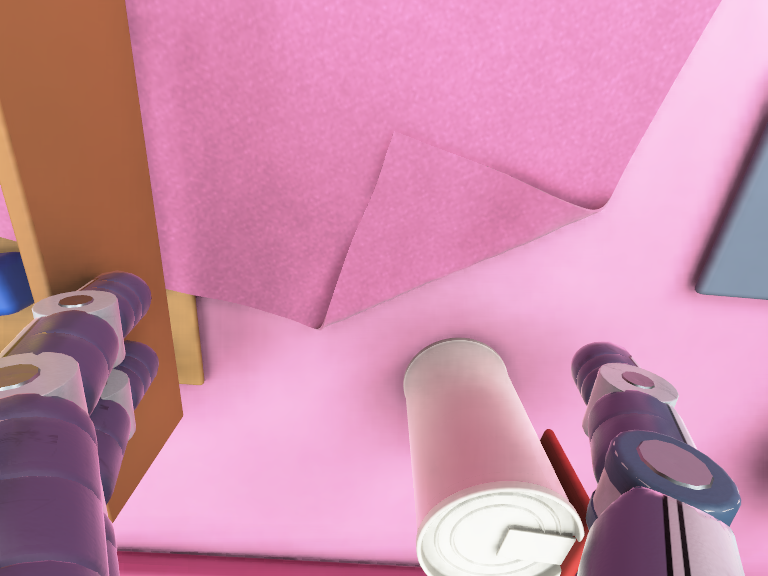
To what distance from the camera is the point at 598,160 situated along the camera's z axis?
168 millimetres

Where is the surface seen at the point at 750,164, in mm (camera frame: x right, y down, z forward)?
(152, -51, 164)

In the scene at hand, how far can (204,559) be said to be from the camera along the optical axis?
26.5 cm

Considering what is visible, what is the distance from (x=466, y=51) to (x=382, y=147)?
0.155 feet

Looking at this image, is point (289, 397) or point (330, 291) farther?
point (289, 397)

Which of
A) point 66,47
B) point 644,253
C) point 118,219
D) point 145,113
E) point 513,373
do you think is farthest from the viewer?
point 513,373

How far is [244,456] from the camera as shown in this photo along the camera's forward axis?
23.5 centimetres

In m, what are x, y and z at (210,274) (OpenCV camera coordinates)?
(-0.080, -0.006, 0.184)

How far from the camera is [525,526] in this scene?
0.439ft

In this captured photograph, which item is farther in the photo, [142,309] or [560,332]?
[560,332]

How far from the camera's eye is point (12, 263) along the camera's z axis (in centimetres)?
16.8

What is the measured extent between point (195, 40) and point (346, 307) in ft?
0.392

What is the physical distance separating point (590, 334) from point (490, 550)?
0.380 feet

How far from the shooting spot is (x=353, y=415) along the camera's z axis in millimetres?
223

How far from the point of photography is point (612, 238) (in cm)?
18.3

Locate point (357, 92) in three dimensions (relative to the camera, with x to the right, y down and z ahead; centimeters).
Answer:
(-1.0, -7.7, 15.7)

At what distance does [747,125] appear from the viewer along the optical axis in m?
0.164

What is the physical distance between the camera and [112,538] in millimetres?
71

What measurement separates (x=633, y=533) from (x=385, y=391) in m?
0.162

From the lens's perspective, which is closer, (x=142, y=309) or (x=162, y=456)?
(x=142, y=309)

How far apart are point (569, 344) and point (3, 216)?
26.8 centimetres

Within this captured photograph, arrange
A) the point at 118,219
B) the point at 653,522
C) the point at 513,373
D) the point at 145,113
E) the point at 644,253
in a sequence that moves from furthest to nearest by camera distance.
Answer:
the point at 513,373 → the point at 644,253 → the point at 145,113 → the point at 118,219 → the point at 653,522

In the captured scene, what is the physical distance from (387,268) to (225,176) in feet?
0.262
